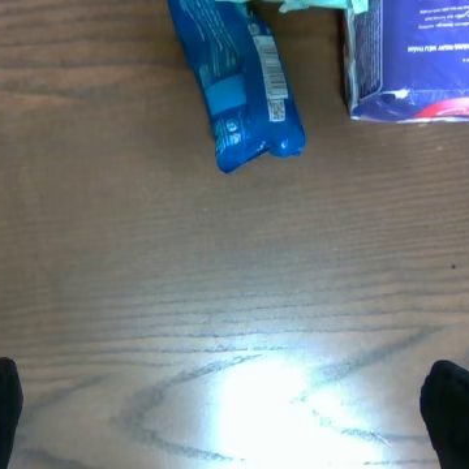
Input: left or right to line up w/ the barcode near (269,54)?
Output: Right
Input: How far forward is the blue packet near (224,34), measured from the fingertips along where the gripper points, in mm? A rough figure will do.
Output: 188 mm
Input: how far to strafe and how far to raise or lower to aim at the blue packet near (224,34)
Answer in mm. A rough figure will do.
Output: Right 4 mm, then up 69 mm
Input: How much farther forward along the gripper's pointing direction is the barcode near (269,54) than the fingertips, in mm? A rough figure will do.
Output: 182 mm
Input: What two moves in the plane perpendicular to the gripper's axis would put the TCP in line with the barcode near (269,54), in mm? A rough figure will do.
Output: Right 28 mm, then up 59 mm
